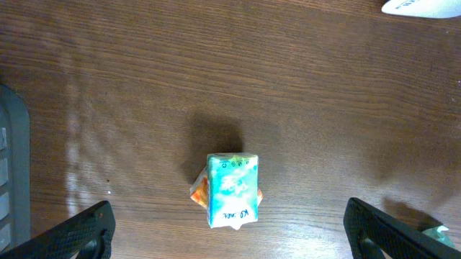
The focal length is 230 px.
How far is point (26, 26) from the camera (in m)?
0.24
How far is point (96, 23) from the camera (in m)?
0.24
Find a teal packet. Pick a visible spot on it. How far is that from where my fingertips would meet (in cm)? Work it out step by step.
Where the fingertips would meet: at (228, 212), depth ≈ 9.5 cm
Teal packet: at (231, 166), depth ≈ 23.7 cm
Ahead = object depth − fingertip depth = 23.7 − 9.5 = 14.2 cm
Right of the fingertips ≈ 0.2 cm
Down from the fingertips ≈ 0.3 cm
Total distance = √(ahead² + right² + down²) = √(14.2² + 0.2² + 0.3²) = 14.2 cm
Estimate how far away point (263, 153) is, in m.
0.29
